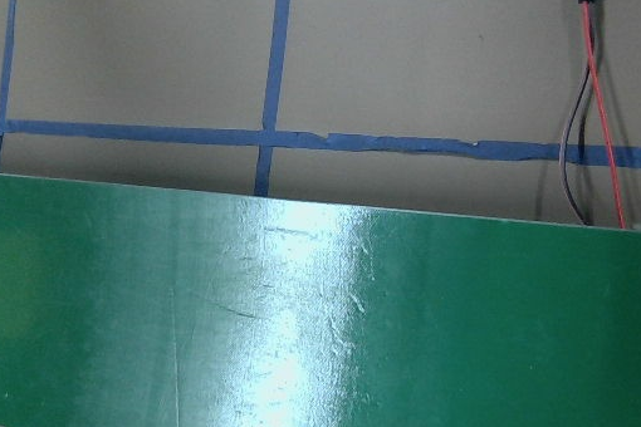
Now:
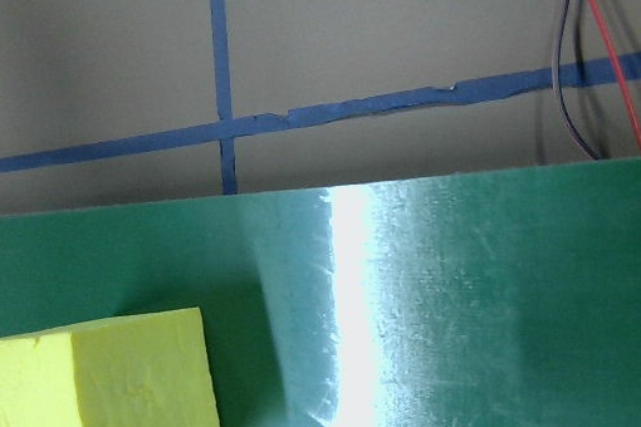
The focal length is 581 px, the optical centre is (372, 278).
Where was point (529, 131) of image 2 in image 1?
[533, 191]
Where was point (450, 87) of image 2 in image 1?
[474, 143]
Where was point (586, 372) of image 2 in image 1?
[562, 384]
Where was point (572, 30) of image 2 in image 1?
[580, 119]
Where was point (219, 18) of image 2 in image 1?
[278, 42]
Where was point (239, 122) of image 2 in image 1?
[281, 134]
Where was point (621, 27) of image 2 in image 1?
[617, 124]
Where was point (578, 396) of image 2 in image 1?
[554, 402]
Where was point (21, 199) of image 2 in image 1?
[45, 162]
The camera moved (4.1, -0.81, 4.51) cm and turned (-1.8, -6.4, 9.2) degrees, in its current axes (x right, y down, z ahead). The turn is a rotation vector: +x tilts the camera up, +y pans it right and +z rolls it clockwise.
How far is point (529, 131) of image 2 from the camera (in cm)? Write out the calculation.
In image 1: (533, 191)
Lens distortion: small
Without the rotation = (533, 191) rotated by (1.8, 6.4, -9.2) degrees = (588, 138)
Shift in x = 588 − 529 = 59 px
Pixels from centre = 588 − 372 = 216 px
Depth = (focal length × move right − pixels from centre × move ahead) / shift = (581 × 4.1 − 216 × 4.51) / 59 = (2382.1 − 974.16) / 59 = 1407.94 / 59 = 23.9 cm
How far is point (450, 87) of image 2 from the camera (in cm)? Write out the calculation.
In image 1: (474, 143)
Lens distortion: small
Without the rotation = (474, 143) rotated by (1.8, 6.4, -9.2) degrees = (518, 100)
Shift in x = 518 − 450 = 68 px
Pixels from centre = 518 − 372 = 146 px
Depth = (focal length × move right − pixels from centre × move ahead) / shift = (581 × 4.1 − 146 × 4.51) / 68 = (2382.1 − 658.46) / 68 = 1723.64 / 68 = 25.3 cm
